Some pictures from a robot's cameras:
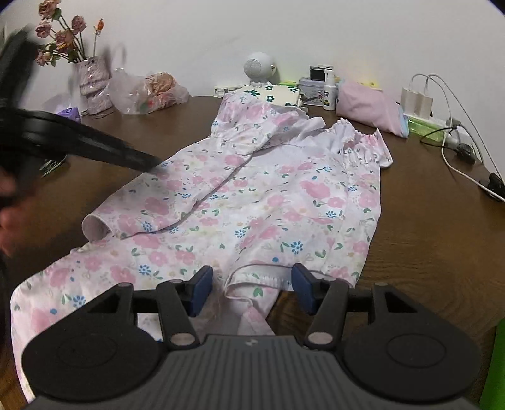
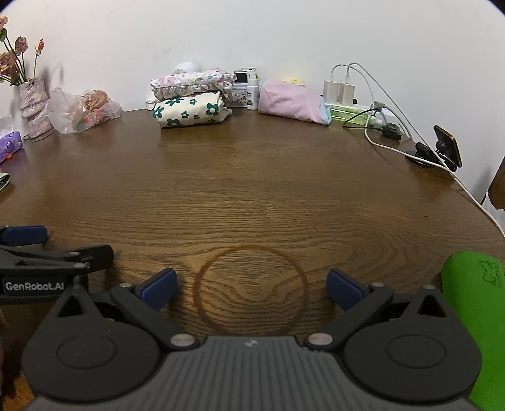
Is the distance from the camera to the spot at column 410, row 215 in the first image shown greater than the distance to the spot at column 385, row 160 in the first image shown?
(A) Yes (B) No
B
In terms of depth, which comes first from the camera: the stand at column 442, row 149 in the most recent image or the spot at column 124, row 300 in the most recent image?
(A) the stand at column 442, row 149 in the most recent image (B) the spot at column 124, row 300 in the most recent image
B
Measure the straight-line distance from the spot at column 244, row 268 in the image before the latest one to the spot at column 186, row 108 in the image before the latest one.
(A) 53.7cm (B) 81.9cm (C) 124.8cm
A
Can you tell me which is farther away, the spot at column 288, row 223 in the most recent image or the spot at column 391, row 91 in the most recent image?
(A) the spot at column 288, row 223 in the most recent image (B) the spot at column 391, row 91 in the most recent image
B
